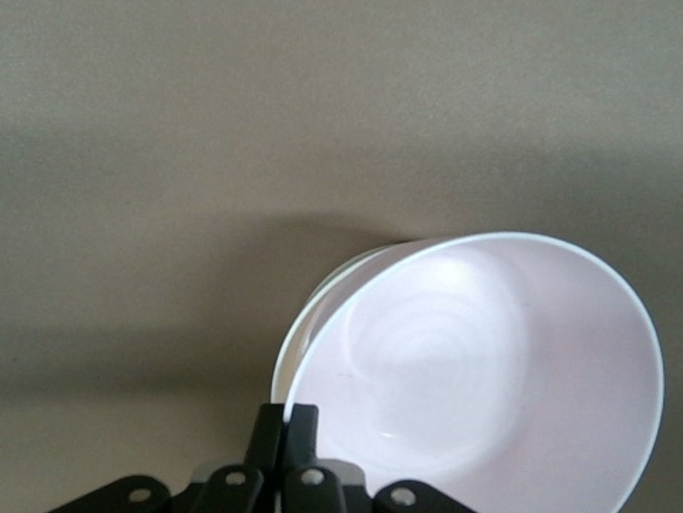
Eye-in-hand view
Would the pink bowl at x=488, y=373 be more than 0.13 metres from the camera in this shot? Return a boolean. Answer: True
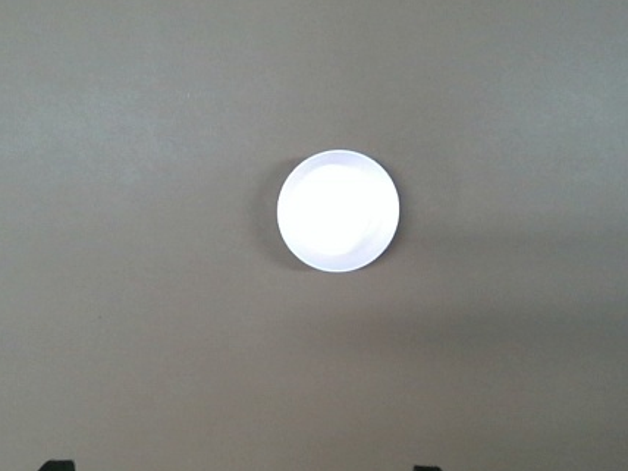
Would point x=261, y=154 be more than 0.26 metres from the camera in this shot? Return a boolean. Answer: True
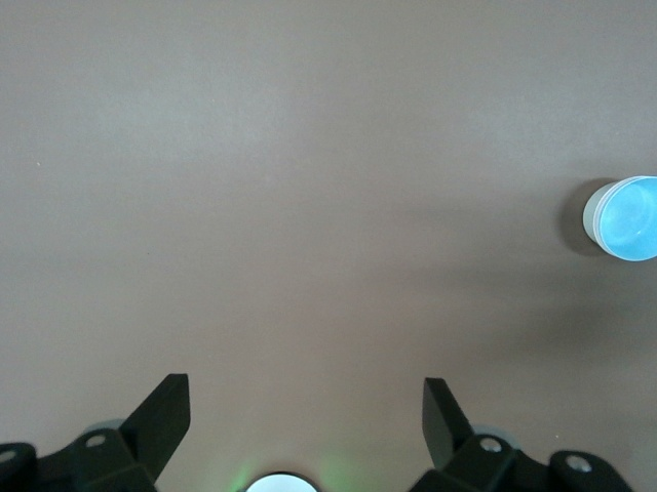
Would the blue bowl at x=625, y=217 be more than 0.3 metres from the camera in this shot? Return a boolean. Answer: True
